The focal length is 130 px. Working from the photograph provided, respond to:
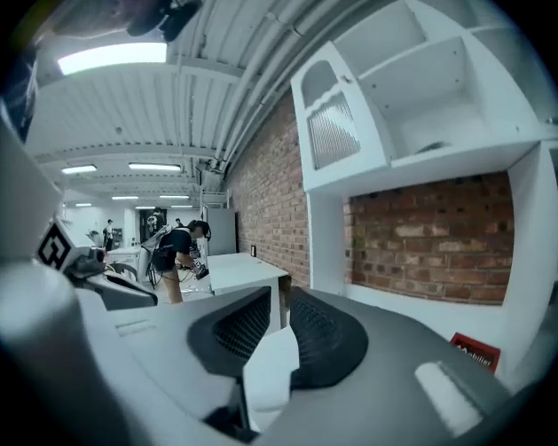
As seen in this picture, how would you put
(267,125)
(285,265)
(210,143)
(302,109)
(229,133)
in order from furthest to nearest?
(210,143) > (229,133) > (267,125) > (285,265) > (302,109)

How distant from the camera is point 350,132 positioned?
12.28 inches

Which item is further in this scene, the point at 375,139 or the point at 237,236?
the point at 237,236

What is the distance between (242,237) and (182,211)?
3.546 meters

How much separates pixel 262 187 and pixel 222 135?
1089mm

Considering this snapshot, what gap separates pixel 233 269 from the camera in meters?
1.238

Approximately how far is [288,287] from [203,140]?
114.40 inches

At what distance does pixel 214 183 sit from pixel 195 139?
177.3 cm

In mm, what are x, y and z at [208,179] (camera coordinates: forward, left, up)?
(3420, 1980, 1216)

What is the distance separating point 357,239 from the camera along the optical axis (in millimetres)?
615

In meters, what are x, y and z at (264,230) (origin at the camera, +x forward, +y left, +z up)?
(1.488, 0.159, -0.090)

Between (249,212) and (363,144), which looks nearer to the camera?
(363,144)

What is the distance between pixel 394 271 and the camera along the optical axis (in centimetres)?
45.4

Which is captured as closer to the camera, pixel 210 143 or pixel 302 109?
pixel 302 109

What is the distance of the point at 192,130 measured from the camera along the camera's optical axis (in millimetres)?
1842

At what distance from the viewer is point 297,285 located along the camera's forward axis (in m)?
1.024

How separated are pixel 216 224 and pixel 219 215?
16.7 centimetres

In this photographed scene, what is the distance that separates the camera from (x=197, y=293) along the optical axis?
2000 millimetres

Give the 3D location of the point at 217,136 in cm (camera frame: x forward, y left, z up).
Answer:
(214.0, 117.0, 162.3)

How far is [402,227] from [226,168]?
3589 millimetres

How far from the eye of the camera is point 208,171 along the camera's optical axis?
114.43 inches

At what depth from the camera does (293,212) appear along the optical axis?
1.054m

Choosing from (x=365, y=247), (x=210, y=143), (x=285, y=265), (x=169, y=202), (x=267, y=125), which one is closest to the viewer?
(x=365, y=247)
